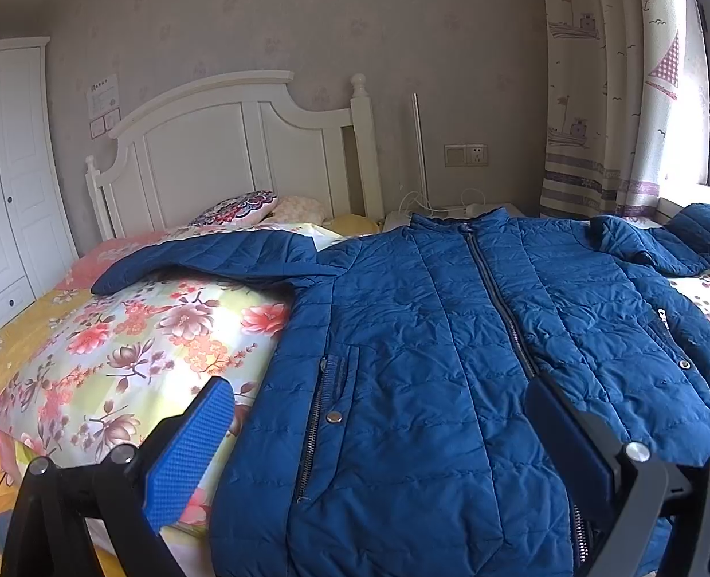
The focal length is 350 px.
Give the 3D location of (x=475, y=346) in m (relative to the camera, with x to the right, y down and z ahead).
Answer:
(0.116, 0.057, 0.326)

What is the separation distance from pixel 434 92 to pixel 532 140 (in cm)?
42.3

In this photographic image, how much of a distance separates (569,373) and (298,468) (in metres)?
0.234

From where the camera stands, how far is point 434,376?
0.295 metres

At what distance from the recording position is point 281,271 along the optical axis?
494 mm

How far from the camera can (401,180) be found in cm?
130.8

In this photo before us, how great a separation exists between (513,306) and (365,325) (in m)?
0.170

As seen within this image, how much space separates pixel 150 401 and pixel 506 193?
1.354 meters

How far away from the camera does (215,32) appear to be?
109.9cm

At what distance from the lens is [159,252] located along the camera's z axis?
546mm

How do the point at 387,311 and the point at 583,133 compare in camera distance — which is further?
the point at 583,133

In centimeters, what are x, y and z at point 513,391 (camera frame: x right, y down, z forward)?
(12.9, 8.6, 26.2)

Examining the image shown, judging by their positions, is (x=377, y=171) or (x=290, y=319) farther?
(x=377, y=171)

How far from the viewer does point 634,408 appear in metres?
0.202

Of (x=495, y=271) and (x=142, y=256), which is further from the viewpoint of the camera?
(x=142, y=256)

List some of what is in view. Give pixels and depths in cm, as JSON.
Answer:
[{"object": "blue jacket", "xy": [440, 362], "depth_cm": 31.0}, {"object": "bed", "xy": [118, 337], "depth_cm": 38.6}]

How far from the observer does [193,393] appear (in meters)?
0.337

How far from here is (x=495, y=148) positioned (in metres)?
1.200
